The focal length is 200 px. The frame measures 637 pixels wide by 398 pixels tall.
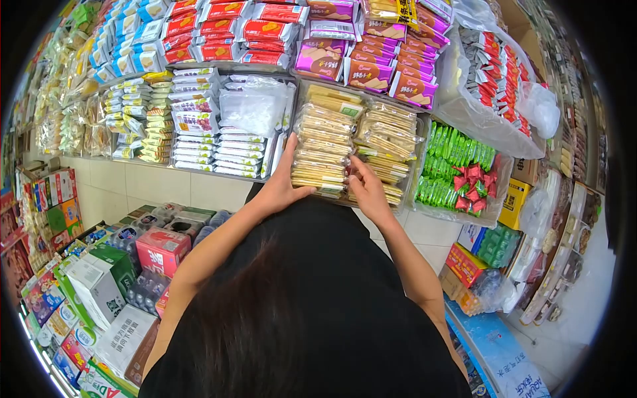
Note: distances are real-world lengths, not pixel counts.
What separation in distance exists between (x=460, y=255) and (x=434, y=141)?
1517mm

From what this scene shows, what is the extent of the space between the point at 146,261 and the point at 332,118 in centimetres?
110.6

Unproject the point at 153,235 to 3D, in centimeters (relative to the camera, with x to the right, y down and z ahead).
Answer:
(-82.9, 16.5, 83.1)

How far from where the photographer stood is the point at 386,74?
0.283 meters

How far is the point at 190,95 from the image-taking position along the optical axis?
344 millimetres

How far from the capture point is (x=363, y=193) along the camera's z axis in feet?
1.200

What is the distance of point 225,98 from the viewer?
0.332 metres

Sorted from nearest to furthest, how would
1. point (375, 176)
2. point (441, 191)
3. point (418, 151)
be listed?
point (375, 176) → point (418, 151) → point (441, 191)

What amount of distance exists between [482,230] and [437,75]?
1565 mm

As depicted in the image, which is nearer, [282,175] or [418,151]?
[282,175]

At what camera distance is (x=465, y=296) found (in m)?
1.215

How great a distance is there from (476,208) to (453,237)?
3.930 ft

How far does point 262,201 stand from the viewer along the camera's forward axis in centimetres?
35.9

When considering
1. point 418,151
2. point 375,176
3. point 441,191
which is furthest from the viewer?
point 441,191

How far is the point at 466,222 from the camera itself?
1.653 feet

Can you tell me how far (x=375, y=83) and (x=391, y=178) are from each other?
230mm

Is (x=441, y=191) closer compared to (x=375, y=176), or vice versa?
(x=375, y=176)

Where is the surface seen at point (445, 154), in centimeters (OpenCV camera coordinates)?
(35.4, -13.0, 43.7)

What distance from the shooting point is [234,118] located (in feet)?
1.233

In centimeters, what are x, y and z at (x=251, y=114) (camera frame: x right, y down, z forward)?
(-11.9, -18.3, 37.5)

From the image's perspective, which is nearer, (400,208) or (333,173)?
(333,173)

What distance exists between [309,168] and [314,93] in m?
0.153

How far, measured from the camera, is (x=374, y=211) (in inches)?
13.97
